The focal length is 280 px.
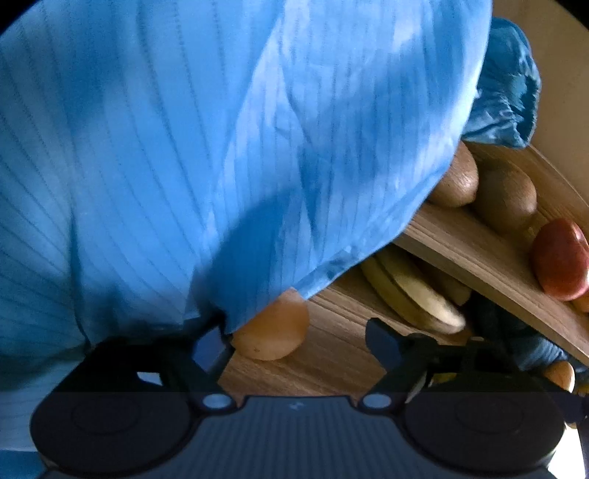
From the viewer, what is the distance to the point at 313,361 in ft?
0.58

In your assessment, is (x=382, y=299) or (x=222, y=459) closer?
(x=222, y=459)

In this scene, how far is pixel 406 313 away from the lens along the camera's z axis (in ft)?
0.66

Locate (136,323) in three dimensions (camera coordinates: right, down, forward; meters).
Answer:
(-0.056, 0.024, 0.081)

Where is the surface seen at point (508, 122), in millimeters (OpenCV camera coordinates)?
(148, -93, 130)

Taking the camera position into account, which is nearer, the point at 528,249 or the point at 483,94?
the point at 483,94

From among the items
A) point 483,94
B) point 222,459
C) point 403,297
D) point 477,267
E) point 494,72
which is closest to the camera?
point 222,459

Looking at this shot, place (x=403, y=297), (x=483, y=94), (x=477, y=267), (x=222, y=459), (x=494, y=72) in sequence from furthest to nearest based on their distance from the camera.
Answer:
(x=403, y=297) → (x=477, y=267) → (x=483, y=94) → (x=494, y=72) → (x=222, y=459)

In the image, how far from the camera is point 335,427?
51mm

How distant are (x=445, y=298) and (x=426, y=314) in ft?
0.08

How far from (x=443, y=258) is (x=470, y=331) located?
103 millimetres

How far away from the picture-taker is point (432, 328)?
19.9cm

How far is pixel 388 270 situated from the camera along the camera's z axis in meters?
0.20

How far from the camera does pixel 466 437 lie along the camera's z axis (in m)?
0.04

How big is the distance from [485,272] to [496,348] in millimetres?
114

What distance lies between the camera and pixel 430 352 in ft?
0.27

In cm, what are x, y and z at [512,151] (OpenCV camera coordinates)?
(18.8, -9.1, 16.9)

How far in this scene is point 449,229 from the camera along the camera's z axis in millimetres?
179

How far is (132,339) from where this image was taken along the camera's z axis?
0.275 feet

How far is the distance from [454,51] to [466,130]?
7.4cm

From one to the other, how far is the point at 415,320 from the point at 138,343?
0.19 meters

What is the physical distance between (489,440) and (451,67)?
0.14 metres

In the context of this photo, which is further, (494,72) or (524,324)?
(524,324)
